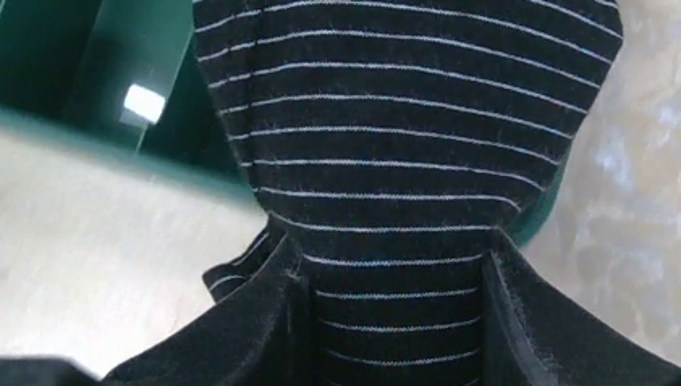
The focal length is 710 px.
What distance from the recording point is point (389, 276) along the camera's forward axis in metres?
0.110

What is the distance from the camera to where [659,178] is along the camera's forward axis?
28.7 centimetres

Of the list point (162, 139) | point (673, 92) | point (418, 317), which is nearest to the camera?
point (418, 317)

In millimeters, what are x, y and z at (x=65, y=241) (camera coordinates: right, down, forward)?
(-109, 19, 293)

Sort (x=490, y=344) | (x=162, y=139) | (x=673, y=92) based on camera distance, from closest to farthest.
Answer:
(x=490, y=344) → (x=162, y=139) → (x=673, y=92)

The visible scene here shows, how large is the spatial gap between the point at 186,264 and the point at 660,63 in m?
0.216

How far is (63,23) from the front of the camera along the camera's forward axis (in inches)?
10.65

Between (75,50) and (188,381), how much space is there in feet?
0.800

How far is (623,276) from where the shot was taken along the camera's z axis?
286 millimetres

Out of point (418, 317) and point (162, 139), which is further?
point (162, 139)

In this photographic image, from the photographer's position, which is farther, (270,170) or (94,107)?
(94,107)

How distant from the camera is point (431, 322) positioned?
0.110m

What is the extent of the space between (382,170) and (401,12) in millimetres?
25

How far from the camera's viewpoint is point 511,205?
0.385ft

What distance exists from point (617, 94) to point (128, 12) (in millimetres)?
206

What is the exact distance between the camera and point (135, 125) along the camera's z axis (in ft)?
0.950

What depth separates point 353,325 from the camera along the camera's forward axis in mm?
110

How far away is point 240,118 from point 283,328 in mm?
38

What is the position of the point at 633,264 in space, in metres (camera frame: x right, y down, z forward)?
(0.123, 0.030, 0.286)

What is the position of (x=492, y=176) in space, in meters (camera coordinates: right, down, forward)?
(0.025, -0.003, 0.115)

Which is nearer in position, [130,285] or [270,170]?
[270,170]

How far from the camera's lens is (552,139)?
0.119m

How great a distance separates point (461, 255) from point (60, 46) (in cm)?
21.5
